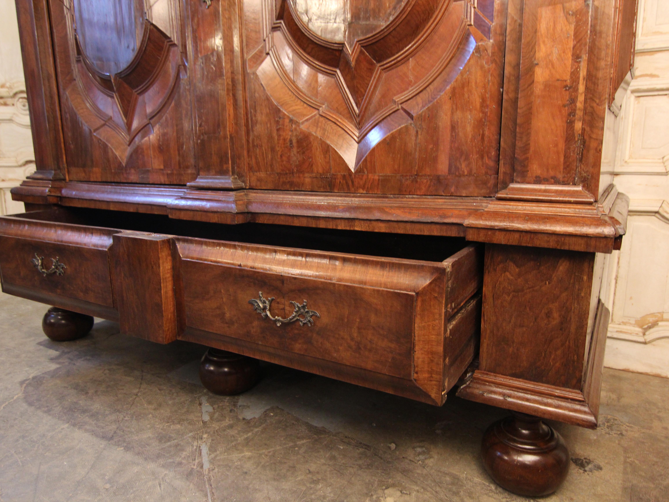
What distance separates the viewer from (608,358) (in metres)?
1.34

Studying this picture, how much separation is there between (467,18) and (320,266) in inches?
19.5

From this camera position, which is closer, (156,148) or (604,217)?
(604,217)

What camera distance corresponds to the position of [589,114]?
69cm

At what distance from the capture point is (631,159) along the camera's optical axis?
49.3 inches

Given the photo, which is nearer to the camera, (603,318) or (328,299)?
(328,299)

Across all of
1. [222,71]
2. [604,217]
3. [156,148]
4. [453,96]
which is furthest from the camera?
[156,148]

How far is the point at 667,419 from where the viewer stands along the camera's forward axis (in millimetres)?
1027

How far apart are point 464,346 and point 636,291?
86cm

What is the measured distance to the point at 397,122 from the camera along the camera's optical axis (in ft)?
2.81

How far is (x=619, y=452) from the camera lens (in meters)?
0.89

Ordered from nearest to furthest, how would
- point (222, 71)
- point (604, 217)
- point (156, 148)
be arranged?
1. point (604, 217)
2. point (222, 71)
3. point (156, 148)

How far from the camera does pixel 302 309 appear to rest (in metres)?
0.75

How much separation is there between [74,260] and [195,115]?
1.46 feet

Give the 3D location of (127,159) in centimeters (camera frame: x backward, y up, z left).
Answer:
(-124, 25, 58)

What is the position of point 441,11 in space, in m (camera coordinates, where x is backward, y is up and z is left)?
(-0.79, 0.42, -0.19)

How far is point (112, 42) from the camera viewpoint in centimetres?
121

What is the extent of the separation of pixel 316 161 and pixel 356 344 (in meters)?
0.42

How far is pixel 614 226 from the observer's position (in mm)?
664

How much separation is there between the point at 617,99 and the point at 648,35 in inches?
17.2

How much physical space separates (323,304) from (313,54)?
1.75ft

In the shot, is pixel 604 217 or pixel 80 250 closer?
pixel 604 217

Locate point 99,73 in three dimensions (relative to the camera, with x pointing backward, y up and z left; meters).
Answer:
(-1.26, 0.50, 0.67)
